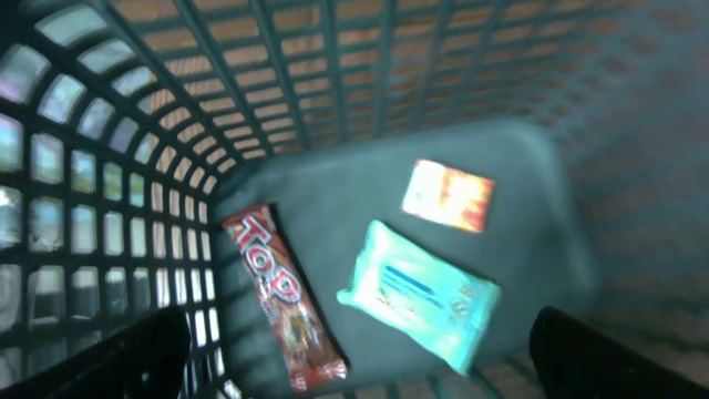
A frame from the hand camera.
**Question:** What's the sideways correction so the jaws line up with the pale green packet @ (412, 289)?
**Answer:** right: 5.0 centimeters

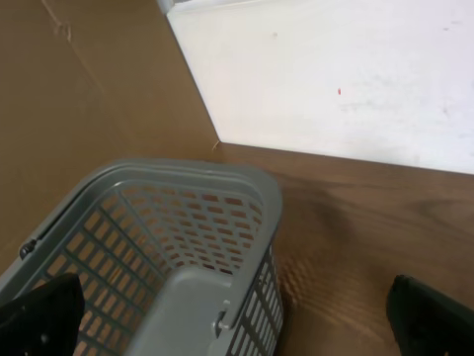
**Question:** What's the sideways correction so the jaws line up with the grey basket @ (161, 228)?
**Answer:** left: 11.6 centimeters

